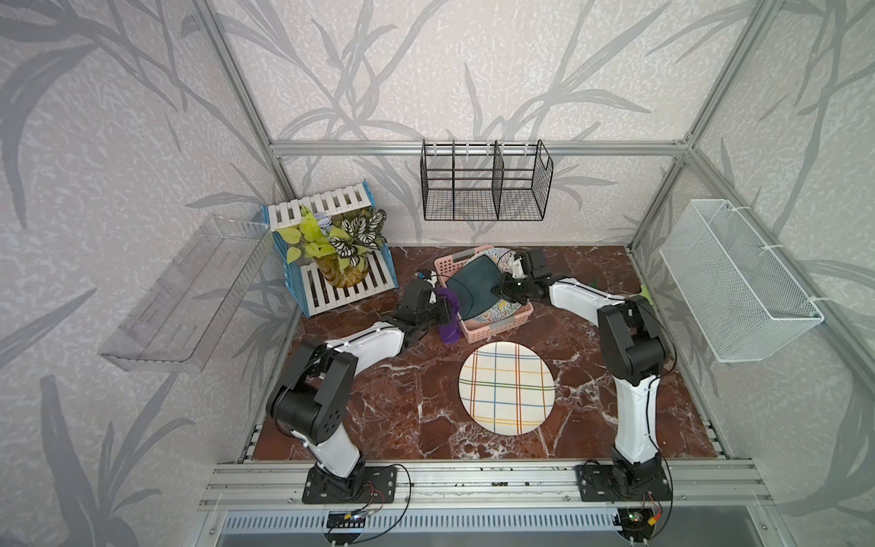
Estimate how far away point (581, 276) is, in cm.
114.9
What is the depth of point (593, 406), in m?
0.865
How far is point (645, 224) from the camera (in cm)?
117.1
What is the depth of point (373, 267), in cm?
114.8
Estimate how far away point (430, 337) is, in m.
0.997
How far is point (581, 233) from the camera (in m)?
1.244
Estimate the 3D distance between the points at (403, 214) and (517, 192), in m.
0.399
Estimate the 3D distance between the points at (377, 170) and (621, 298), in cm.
78.7
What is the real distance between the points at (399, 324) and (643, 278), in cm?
93.2
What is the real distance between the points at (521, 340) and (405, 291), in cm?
42.8
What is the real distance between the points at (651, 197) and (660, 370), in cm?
74.2
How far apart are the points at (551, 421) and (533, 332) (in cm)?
25.9
